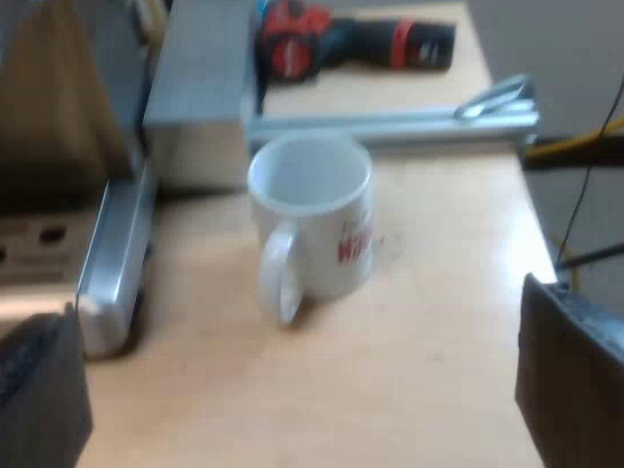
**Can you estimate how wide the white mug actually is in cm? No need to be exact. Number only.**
8

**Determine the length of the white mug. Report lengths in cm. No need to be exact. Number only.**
11

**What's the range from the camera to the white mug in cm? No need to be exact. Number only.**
50

